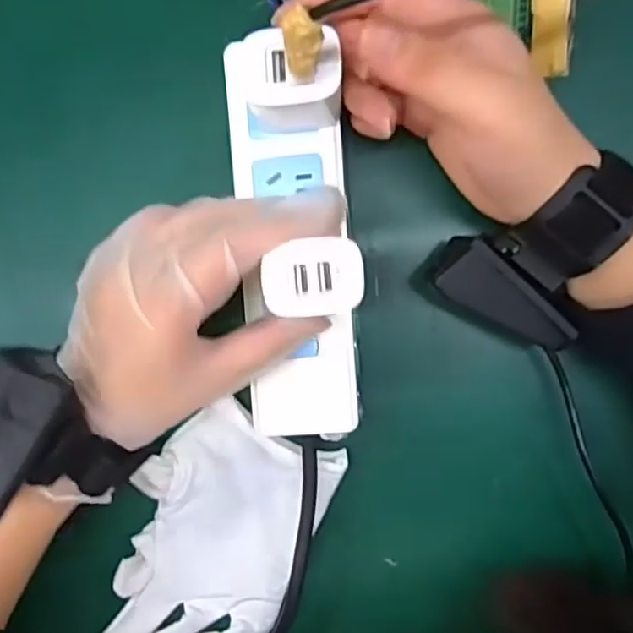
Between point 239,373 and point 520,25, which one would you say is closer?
point 239,373

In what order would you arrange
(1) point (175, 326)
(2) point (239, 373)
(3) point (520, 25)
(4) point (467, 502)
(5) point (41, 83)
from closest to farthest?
(1) point (175, 326) → (2) point (239, 373) → (3) point (520, 25) → (4) point (467, 502) → (5) point (41, 83)

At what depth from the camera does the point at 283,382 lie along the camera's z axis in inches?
12.48

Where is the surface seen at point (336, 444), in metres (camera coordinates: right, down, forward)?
(0.010, 0.071, 0.342)

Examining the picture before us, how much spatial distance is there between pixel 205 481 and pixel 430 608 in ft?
0.467

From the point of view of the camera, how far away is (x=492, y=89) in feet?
0.820

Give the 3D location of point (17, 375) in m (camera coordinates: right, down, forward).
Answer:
(-0.114, 0.023, 0.228)

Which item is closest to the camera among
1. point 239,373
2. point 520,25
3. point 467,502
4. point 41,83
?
point 239,373

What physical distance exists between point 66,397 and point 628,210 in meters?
0.239

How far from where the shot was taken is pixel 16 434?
0.233 metres

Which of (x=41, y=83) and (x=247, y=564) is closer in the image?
(x=247, y=564)

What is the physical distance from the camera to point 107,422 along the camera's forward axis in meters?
0.261

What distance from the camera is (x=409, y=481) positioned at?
35.2 cm

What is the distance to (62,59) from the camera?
0.411 m

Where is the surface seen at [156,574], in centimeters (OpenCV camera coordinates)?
(-9.2, 14.8, 34.2)

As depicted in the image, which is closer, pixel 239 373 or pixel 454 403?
pixel 239 373

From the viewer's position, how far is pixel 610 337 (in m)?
0.308

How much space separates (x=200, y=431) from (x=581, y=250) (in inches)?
8.14

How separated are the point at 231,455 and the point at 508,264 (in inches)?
6.76

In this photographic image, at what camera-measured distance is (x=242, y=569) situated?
345 millimetres

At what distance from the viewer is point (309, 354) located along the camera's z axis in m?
0.316

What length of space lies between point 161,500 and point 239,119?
0.207 m

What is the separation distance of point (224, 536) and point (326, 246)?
18.5 cm
